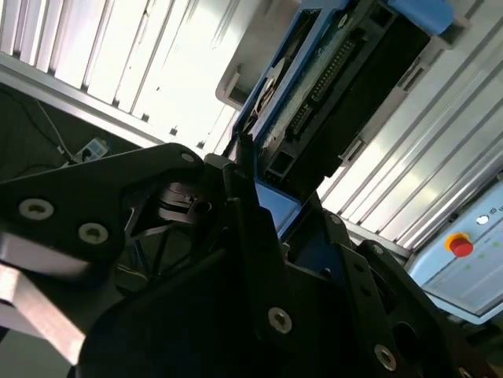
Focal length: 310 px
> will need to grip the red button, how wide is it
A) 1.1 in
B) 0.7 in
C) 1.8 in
A)
